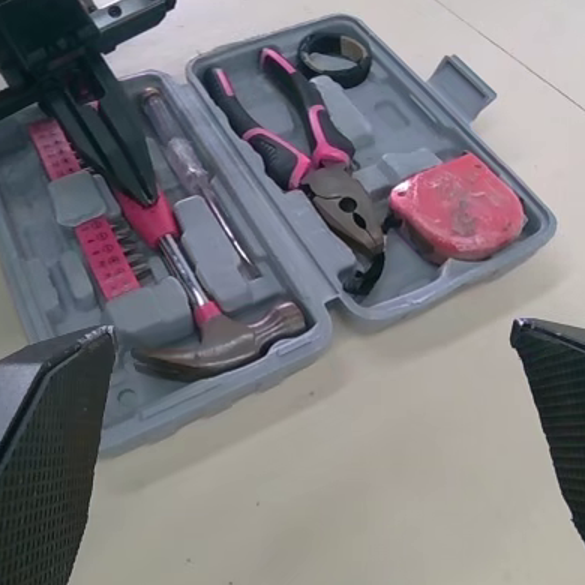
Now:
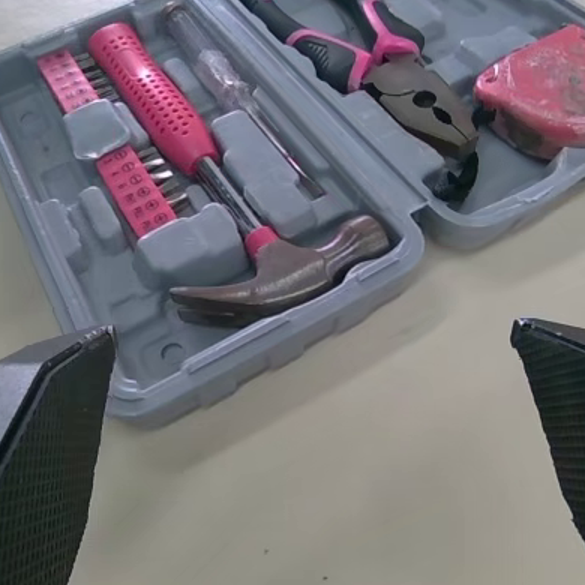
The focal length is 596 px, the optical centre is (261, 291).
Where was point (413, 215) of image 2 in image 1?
[326, 304]
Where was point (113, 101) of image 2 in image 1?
[92, 173]
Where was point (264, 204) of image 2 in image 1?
[211, 282]
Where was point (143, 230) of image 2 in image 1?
[111, 293]
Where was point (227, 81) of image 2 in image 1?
[190, 169]
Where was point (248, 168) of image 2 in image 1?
[200, 249]
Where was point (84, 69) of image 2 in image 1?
[70, 139]
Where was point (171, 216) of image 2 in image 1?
[135, 284]
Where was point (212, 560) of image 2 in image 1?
[145, 566]
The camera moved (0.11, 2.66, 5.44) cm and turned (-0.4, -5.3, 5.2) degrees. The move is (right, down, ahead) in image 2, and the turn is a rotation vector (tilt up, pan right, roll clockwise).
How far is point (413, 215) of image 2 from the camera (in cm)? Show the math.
Same point in image 1: (326, 304)
Lens distortion: small
Corrected for the turn = (326, 304) rotated by (0.4, 5.3, -5.2) degrees = (383, 291)
Parallax in y = 291 − 215 = 76 px
Pixels from centre = 291 − 291 = 0 px
Depth = (focal length × move down − pixels from centre × move ahead) / parallax = (596 × 2.66 − 0 × 5.44) / 76 = (1585.36 − 0) / 76 = 1585.36 / 76 = 20.9 cm
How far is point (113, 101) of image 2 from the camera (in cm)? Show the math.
Same point in image 1: (92, 173)
Lens distortion: small
Corrected for the turn = (92, 173) rotated by (0.4, 5.3, -5.2) degrees = (140, 184)
Parallax in y = 184 − 101 = 83 px
Pixels from centre = 184 − 291 = -107 px
Depth = (focal length × move down − pixels from centre × move ahead) / parallax = (596 × 2.66 − (-107) × 5.44) / 83 = (1585.36 − (-582.08)) / 83 = 2167.44 / 83 = 26.1 cm
